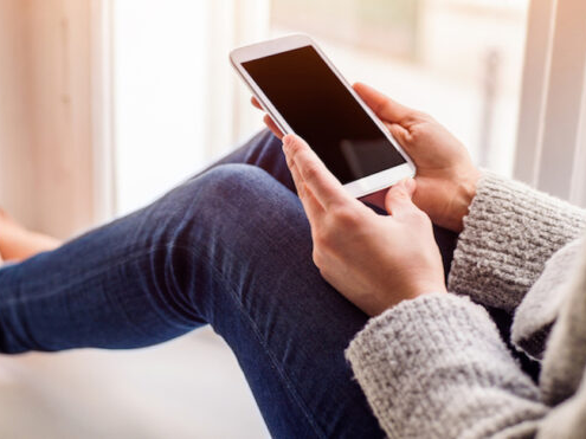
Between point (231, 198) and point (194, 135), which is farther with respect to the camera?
point (194, 135)

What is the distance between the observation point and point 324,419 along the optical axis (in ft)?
1.77

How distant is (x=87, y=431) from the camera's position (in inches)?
35.2

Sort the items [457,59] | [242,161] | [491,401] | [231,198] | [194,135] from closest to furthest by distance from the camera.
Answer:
[491,401] < [231,198] < [242,161] < [457,59] < [194,135]

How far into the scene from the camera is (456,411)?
41cm

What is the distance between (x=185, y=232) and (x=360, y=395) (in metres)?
0.24

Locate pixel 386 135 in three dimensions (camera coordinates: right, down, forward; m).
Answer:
(0.09, -0.08, 0.73)

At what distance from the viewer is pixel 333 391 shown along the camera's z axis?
21.2 inches

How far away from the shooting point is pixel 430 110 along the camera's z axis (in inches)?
40.2

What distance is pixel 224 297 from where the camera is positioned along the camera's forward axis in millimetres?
643

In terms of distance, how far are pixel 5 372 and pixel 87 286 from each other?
0.32 meters

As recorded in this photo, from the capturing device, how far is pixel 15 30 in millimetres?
1153

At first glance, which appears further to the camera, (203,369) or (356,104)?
(203,369)

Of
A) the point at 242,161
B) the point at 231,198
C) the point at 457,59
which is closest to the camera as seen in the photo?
the point at 231,198

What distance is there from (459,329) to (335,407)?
0.39 ft

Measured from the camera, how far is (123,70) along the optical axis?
112 centimetres

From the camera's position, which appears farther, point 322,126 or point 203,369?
point 203,369

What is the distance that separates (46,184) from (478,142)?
0.68 meters

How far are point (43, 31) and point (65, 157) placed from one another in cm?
19

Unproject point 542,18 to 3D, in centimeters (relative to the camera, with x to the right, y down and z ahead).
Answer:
(27, -22, 84)

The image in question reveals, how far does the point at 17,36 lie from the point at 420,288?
87 cm

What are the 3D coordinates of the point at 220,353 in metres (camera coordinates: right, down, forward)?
(-0.10, 0.19, 1.09)

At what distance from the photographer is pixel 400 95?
103 cm
